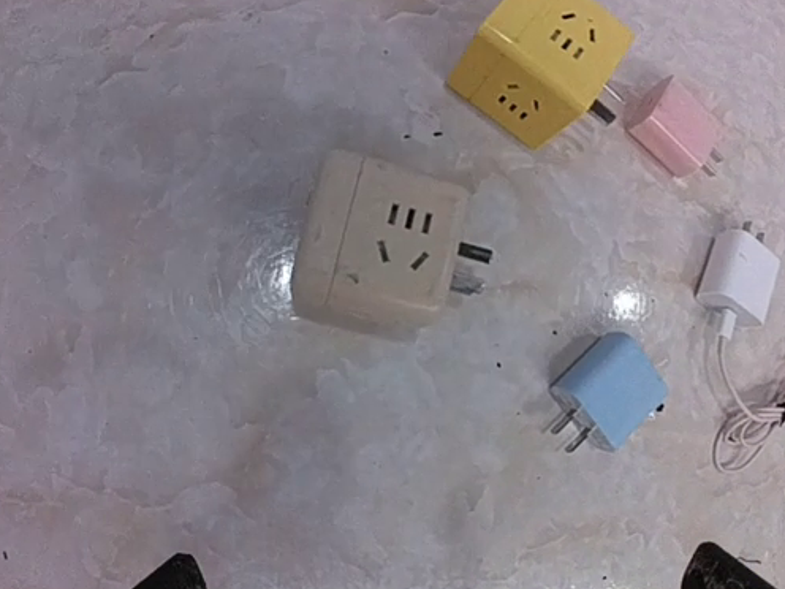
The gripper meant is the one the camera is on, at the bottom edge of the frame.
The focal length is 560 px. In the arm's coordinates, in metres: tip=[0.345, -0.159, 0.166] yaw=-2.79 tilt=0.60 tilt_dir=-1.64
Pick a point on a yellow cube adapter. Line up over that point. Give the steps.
Yellow cube adapter: pixel (538, 62)
Spot straight below the gripper: (349, 451)
Offset right in the image ~ 0.072 m
Offset up in the image ~ 0.163 m
Image right, in the arm's axes = (cos(yaw), sin(yaw)) = (cos(-2.79), sin(-2.79)) = (-0.939, -0.344)
Image up, in the arm's axes = (-sin(yaw), cos(yaw)) = (0.344, -0.939)
Move = offset right * image right + offset up * image up = 0.072 * (-0.939, -0.344) + 0.163 * (0.344, -0.939) = (-0.012, -0.178) m
Target = tip + move = (0.345, -0.159) + (-0.012, -0.178) = (0.333, -0.337) m
Distance to move = sqrt((-0.012)**2 + (-0.178)**2) = 0.178 m
Lined up before the move (within 0.02 m)? 0.178 >= 0.02, so no
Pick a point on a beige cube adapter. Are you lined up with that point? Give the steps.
Beige cube adapter: pixel (380, 246)
Spot straight below the gripper: (349, 451)
Offset right in the image ~ 0.006 m
Offset up in the image ~ 0.083 m
Image right, in the arm's axes = (cos(yaw), sin(yaw)) = (cos(-2.79), sin(-2.79)) = (-0.939, -0.344)
Image up, in the arm's axes = (-sin(yaw), cos(yaw)) = (0.344, -0.939)
Move = offset right * image right + offset up * image up = 0.006 * (-0.939, -0.344) + 0.083 * (0.344, -0.939) = (0.023, -0.080) m
Target = tip + move = (0.345, -0.159) + (0.023, -0.080) = (0.368, -0.239) m
Distance to move = sqrt(0.023**2 + (-0.080)**2) = 0.083 m
Lined up (within 0.02 m)? 0.083 >= 0.02, so no
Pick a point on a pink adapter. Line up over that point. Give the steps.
Pink adapter: pixel (668, 122)
Spot straight below the gripper: (349, 451)
Offset right in the image ~ 0.164 m
Offset up in the image ~ 0.162 m
Image right, in the arm's axes = (cos(yaw), sin(yaw)) = (cos(-2.79), sin(-2.79)) = (-0.939, -0.344)
Image up, in the arm's axes = (-sin(yaw), cos(yaw)) = (0.344, -0.939)
Move = offset right * image right + offset up * image up = 0.164 * (-0.939, -0.344) + 0.162 * (0.344, -0.939) = (-0.098, -0.209) m
Target = tip + move = (0.345, -0.159) + (-0.098, -0.209) = (0.247, -0.368) m
Distance to move = sqrt((-0.098)**2 + (-0.209)**2) = 0.231 m
Lined up before the move (within 0.02 m)? 0.231 >= 0.02, so no
